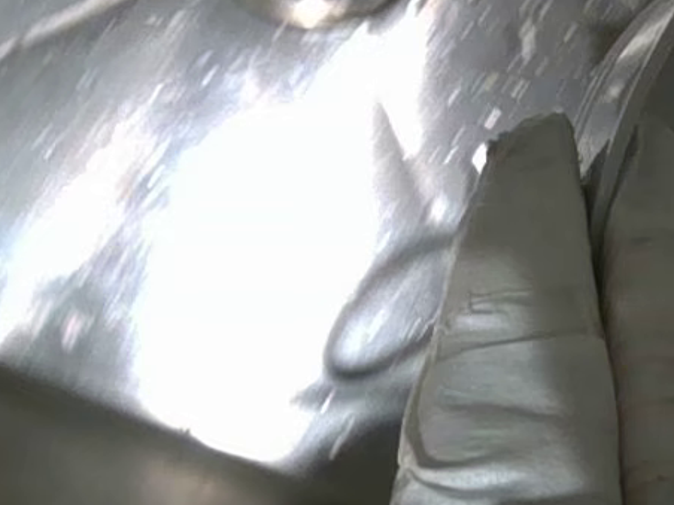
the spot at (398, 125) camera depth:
47.7 centimetres
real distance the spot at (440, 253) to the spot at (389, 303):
3.5 centimetres
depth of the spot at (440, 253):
48.0 centimetres
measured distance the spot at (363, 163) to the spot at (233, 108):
6.9 centimetres
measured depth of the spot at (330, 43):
47.8 centimetres
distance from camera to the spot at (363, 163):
48.0 centimetres
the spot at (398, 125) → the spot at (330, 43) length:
5.3 centimetres
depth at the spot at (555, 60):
46.8 centimetres
